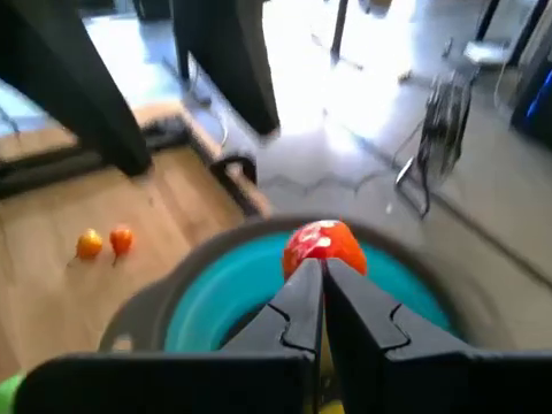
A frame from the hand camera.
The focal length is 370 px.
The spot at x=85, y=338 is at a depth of 0.43m.
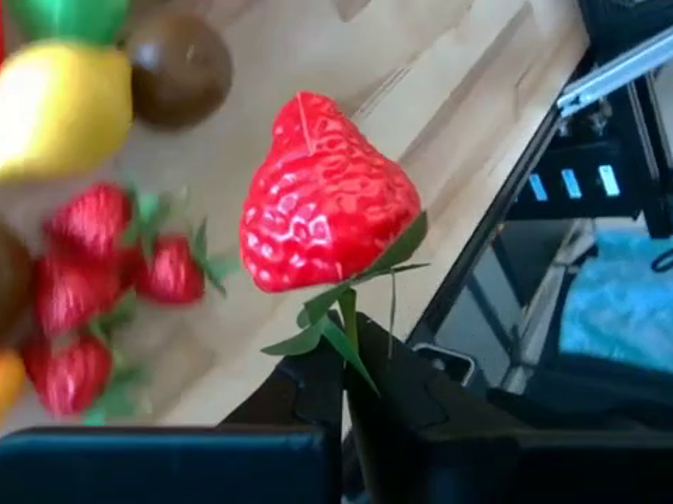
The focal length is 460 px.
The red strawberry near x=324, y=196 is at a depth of 0.08m.
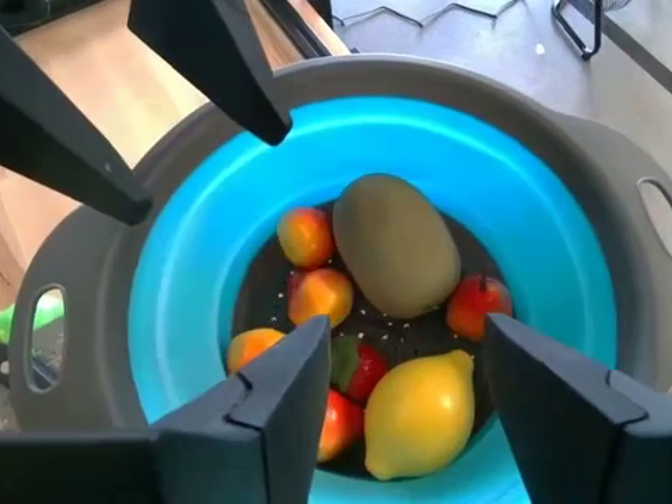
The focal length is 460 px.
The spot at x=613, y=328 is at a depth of 0.15m.
